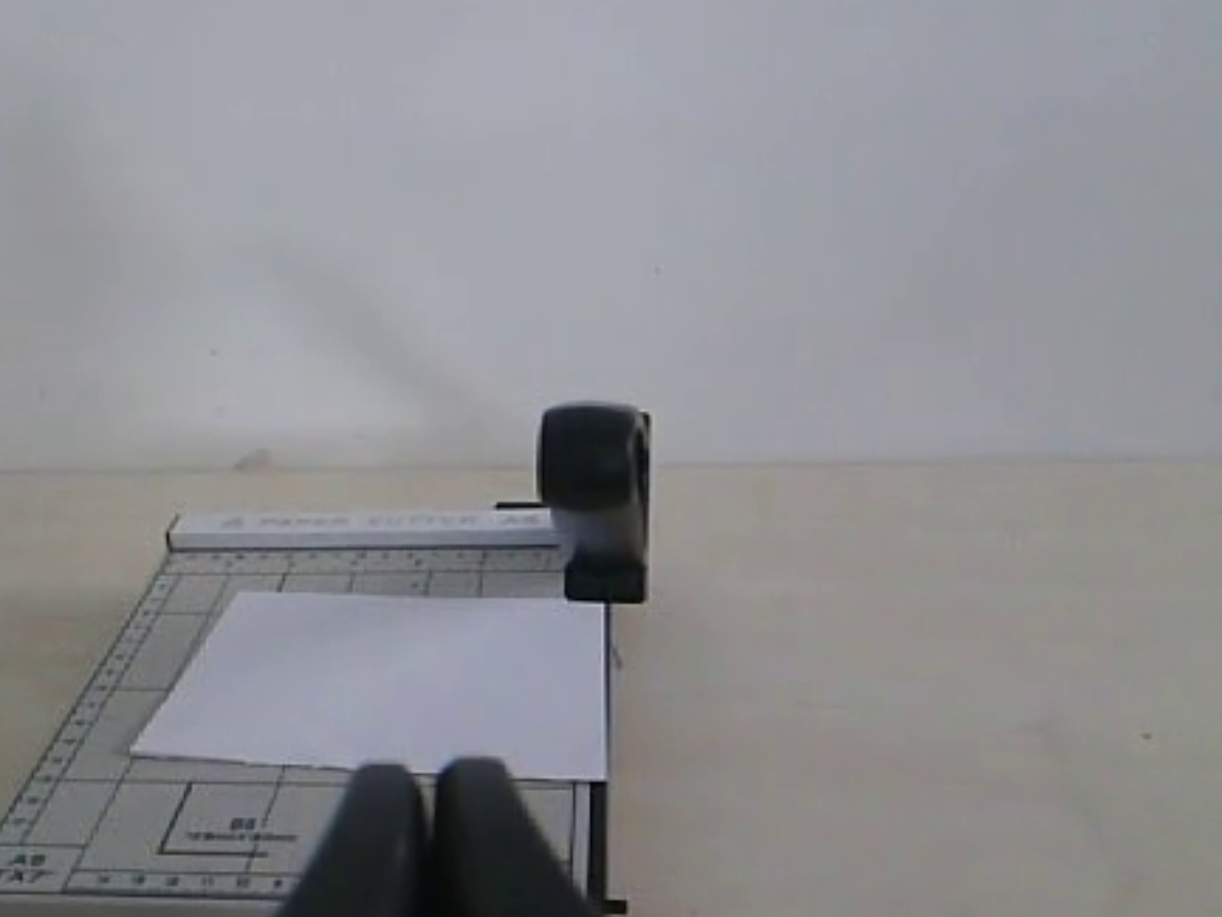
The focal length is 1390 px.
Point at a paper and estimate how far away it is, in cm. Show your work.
Pixel: (328, 681)
Edges: (177, 681), (606, 691)
Apparent size = √((606 - 177)² + (691 - 681)²) = 429 px
Real size ≈ 14.5 cm
Depth = focal length · real size / apparent size = 1390 · 14.5 / 429 = 47.0 cm
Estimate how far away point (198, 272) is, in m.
0.685
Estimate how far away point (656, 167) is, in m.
0.630
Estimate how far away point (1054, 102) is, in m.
0.594
